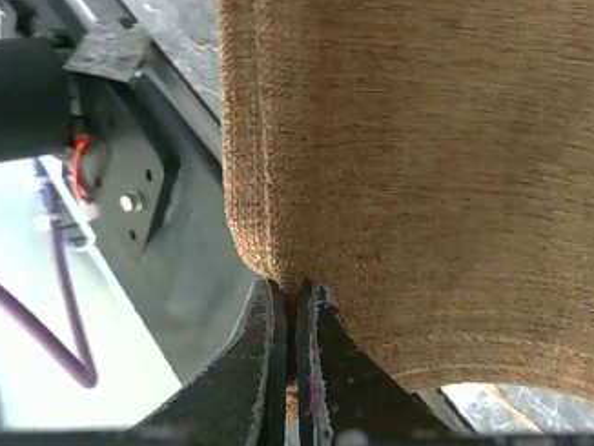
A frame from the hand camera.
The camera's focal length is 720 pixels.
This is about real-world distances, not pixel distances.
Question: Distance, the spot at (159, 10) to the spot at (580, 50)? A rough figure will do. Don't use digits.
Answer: twenty-one centimetres

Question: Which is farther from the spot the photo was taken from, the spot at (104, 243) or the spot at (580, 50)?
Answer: the spot at (104, 243)

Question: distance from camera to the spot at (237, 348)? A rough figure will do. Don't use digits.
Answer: eleven centimetres

